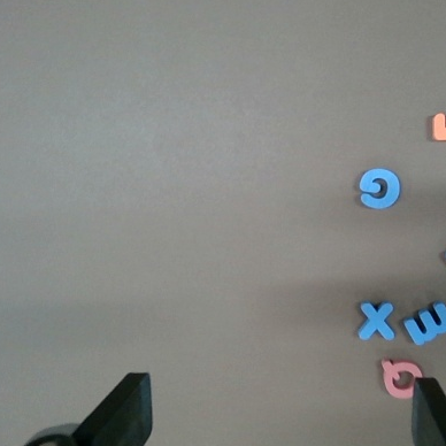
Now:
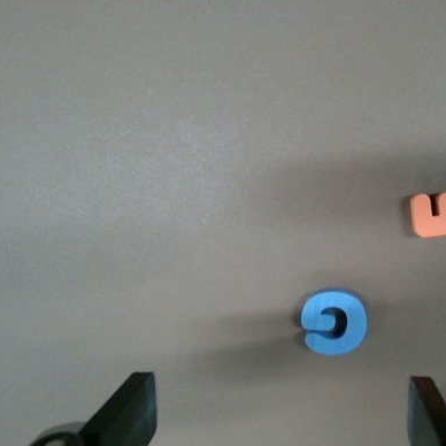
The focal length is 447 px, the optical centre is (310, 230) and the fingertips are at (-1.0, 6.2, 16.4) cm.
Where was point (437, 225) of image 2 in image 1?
out of view
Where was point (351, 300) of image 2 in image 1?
[392, 175]
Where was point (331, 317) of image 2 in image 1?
[379, 184]
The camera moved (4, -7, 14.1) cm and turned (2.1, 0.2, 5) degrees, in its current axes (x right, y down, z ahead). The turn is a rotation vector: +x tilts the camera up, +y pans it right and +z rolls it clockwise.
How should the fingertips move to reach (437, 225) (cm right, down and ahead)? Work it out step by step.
In image 1: out of view, so can't triangulate
Estimated depth ≈ 20.9 cm
Right of the camera = (x − centre x) × depth ÷ focal length = (437 − 310) × 20.9 ÷ 447 = 5.9 cm
Down from the camera = (y − centre y) × depth ÷ focal length = (225 − 230) × 20.9 ÷ 447 = -0.2 cm
From the fingertips = (right, down, depth) − fingertips = (5.9, -0.2, 20.9) − (-1.0, 6.2, 16.4) = (6.9, -6.4, 4.5) cm
If I closed now, would that point be between the fingertips? no
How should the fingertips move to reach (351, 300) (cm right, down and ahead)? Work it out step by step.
In image 1: (392, 175)
Lens distortion: small
Corrected for the turn = (392, 175) rotated by (-2.1, -0.2, -5) degrees = (386, 185)
Shift in y = 185 − 300 = -115 px
Pixels from centre = 185 − 230 = -45 px
Depth = (focal length × move down − pixels from centre × move ahead) ÷ shift = (447 × (-7) − (-45) × 14.1) ÷ (-115) = (-3129 − (-634.5)) ÷ (-115) = -2494.5 ÷ (-115) = 21.7 cm
Right of the camera = (x − centre x) × depth ÷ focal length = (351 − 310) × 21.7 ÷ 447 = 2.0 cm
Down from the camera = (y − centre y) × depth ÷ focal length = (300 − 230) × 21.7 ÷ 447 = 3.4 cm
From the fingertips = (right, down, depth) − fingertips = (2.0, 3.4, 21.7) − (-1.0, 6.2, 16.4) = (3.0, -2.8, 5.3) cm
If I closed now, would that point be between the fingertips? no
